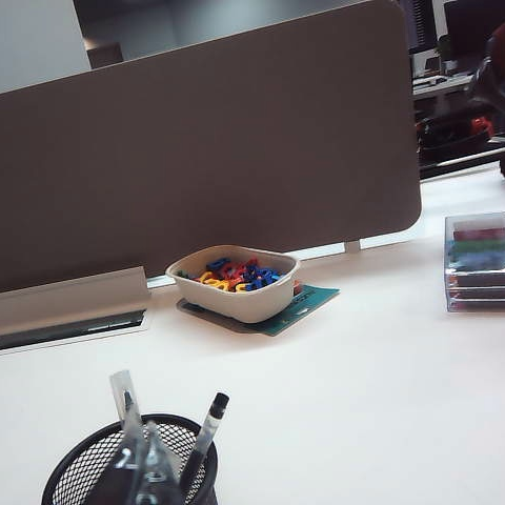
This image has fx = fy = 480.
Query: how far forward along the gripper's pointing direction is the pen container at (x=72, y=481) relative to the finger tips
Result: 0.093 metres ahead.
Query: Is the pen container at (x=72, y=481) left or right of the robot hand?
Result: Left, judging by the image.
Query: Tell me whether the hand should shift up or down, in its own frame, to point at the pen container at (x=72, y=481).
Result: It's down.
